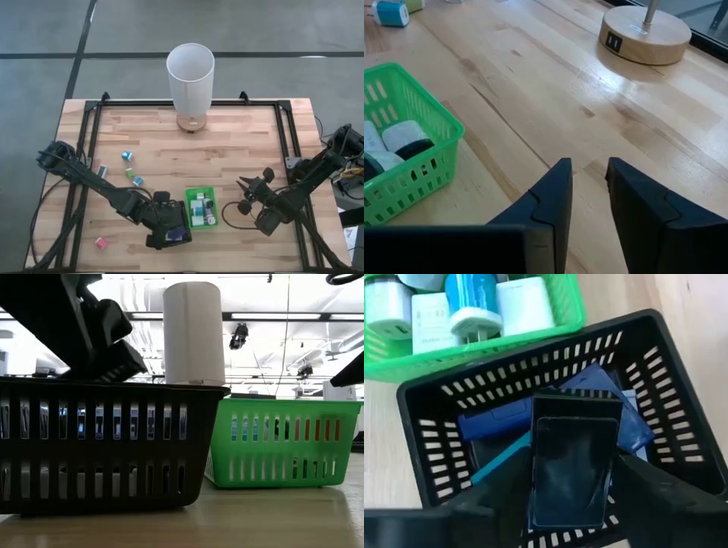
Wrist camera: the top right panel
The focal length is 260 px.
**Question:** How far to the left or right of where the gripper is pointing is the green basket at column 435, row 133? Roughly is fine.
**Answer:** 12 cm left.

